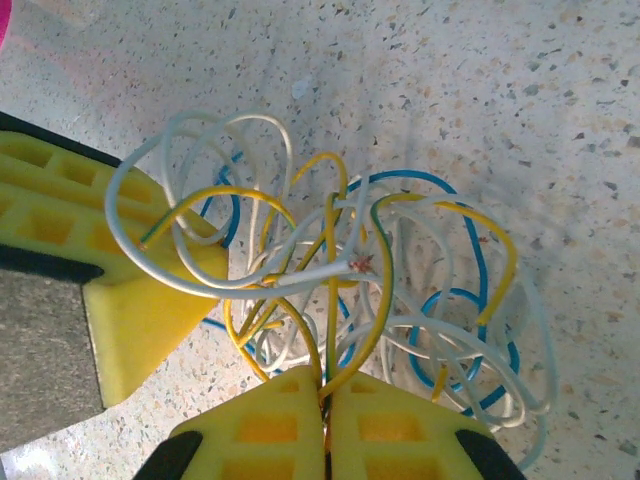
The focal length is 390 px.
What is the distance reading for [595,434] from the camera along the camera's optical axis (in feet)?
0.298

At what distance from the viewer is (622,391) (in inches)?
3.51

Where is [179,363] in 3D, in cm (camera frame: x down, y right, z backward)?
(5.2, -6.1, -16.8)

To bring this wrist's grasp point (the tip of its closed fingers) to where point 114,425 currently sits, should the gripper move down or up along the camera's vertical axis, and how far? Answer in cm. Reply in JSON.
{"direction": "down", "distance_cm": 5.3}

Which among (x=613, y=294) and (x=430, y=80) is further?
(x=430, y=80)

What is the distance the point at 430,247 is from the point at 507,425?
0.051m

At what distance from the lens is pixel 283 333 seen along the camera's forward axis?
0.461ft

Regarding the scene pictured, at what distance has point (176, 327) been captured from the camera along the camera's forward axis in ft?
0.293

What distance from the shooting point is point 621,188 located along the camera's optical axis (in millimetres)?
94

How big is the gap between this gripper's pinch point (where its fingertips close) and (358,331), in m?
0.021

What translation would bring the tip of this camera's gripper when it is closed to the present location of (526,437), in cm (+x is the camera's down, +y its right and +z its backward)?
(1.4, 5.0, -0.5)

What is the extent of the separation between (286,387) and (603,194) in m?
0.089

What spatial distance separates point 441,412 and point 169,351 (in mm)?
61

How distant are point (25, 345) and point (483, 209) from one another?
109 mm

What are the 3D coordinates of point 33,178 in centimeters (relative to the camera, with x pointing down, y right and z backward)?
(-1.4, -6.1, -8.2)

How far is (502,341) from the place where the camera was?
10.3cm

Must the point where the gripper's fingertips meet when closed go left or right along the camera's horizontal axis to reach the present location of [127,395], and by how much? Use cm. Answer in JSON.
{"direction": "left", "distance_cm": 4.3}

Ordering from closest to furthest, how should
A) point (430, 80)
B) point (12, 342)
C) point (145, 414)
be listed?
point (12, 342), point (430, 80), point (145, 414)

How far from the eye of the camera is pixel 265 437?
7.2 cm

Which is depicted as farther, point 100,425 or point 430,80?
point 100,425

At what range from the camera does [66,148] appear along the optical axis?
0.322ft

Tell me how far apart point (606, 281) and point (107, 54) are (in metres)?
0.279

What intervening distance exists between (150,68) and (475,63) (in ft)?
0.569

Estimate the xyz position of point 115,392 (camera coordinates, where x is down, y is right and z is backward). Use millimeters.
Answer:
(31, -42, -80)

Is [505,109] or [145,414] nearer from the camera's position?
[505,109]

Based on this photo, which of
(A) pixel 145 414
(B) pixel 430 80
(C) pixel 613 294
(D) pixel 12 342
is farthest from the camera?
(A) pixel 145 414

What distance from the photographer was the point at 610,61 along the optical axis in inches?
3.91
